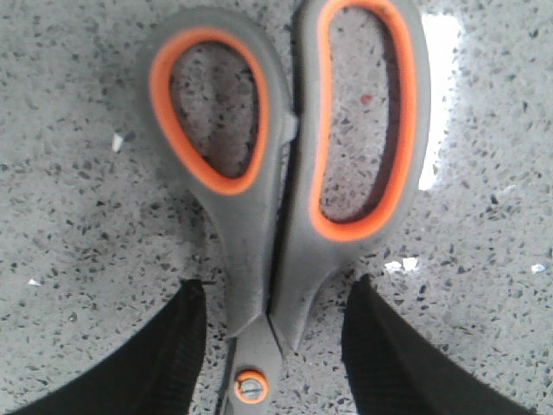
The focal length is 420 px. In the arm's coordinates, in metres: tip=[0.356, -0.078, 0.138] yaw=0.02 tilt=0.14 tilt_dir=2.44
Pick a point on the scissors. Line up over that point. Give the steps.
Scissors: pixel (279, 258)
Going straight down, the gripper lands at: (278, 294)
Error right in the image: about -0.001 m
Error up in the image: about 0.011 m
Image right, in the arm's axes = (cos(yaw), sin(yaw)) = (cos(0.02), sin(0.02)) = (1.000, 0.020)
Image up, in the arm's axes = (-sin(yaw), cos(yaw)) = (-0.020, 1.000)
Move = error right * image right + error up * image up = -0.001 * (1.000, 0.020) + 0.011 * (-0.020, 1.000) = (-0.001, 0.011) m
New position = tip + move = (0.356, -0.078) + (-0.001, 0.011) = (0.355, -0.067) m
Length of the move = sqrt((-0.001)^2 + 0.011^2) = 0.011 m
Lined up already (within 0.02 m)? 0.011 < 0.02, so yes
